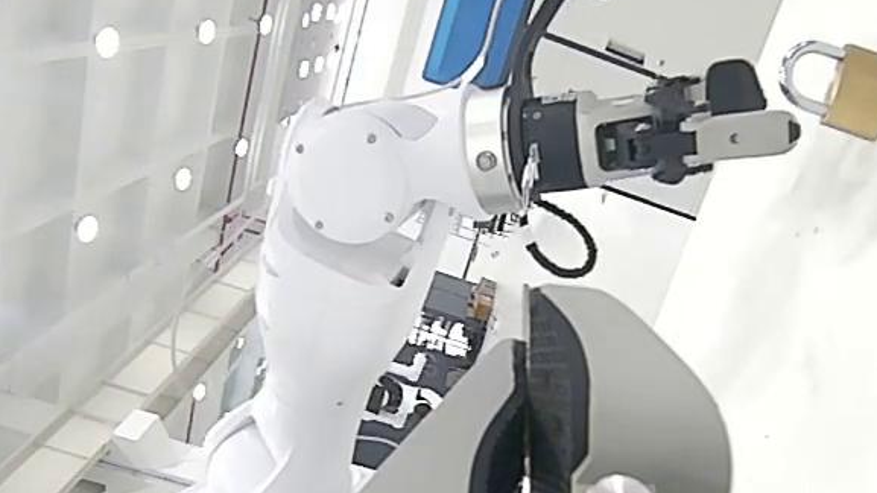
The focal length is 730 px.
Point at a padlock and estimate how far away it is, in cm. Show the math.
Location: (867, 79)
Opposite edges: (823, 122), (849, 45)
Size in pixels = √((849 - 823)² + (122 - 45)²) = 81 px
Real size ≈ 4.3 cm
Distance from the camera = focal length · real size / size in pixels = 730 · 4.3 / 81 = 38.8 cm
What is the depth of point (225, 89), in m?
6.28
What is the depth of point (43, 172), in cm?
439.8
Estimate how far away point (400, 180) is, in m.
0.42
